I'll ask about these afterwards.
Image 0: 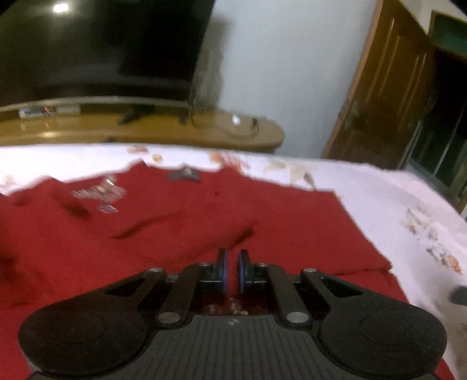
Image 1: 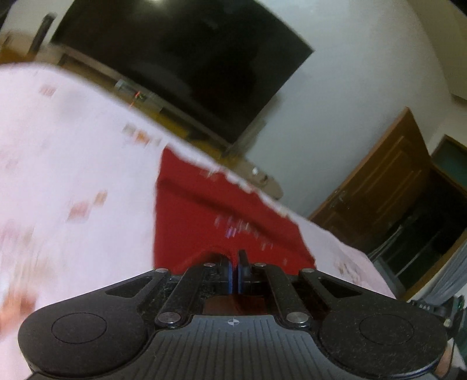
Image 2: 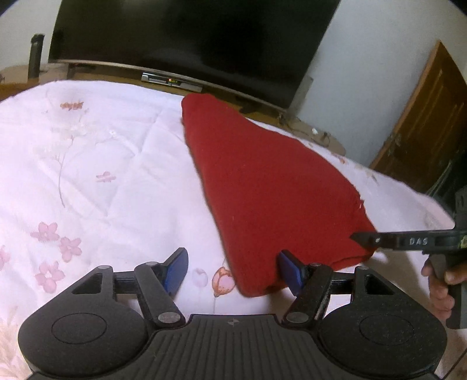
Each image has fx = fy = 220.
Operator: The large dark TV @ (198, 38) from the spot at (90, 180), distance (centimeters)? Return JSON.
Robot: {"value_cm": 81.6}
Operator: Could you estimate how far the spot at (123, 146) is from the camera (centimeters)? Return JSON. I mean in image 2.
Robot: {"value_cm": 21.2}
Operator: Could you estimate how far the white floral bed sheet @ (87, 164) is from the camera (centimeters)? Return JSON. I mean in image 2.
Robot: {"value_cm": 17.0}
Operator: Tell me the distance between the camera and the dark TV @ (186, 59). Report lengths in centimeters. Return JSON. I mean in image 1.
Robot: {"value_cm": 83.1}
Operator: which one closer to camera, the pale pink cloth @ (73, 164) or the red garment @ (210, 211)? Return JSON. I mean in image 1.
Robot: {"value": "pale pink cloth"}
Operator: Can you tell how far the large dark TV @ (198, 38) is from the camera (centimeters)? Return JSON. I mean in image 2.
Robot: {"value_cm": 68.5}
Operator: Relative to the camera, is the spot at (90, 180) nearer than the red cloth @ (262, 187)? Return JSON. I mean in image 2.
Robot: {"value": true}
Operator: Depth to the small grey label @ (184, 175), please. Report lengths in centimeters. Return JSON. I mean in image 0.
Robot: {"value_cm": 27.6}
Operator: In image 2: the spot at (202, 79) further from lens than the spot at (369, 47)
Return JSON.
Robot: {"value": false}
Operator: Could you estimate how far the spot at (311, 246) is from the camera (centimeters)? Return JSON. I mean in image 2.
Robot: {"value_cm": 17.3}
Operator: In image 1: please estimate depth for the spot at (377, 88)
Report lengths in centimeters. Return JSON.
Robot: {"value_cm": 126.6}
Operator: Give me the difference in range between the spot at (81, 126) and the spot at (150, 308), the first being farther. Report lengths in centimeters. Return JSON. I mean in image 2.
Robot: {"value_cm": 14.2}
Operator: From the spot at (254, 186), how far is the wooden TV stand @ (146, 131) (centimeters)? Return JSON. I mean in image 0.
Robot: {"value_cm": 45.7}
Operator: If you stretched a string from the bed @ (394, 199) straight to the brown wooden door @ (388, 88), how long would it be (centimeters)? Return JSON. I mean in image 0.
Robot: {"value_cm": 117.5}
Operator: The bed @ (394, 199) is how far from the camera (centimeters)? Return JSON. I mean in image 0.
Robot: {"value_cm": 47.6}
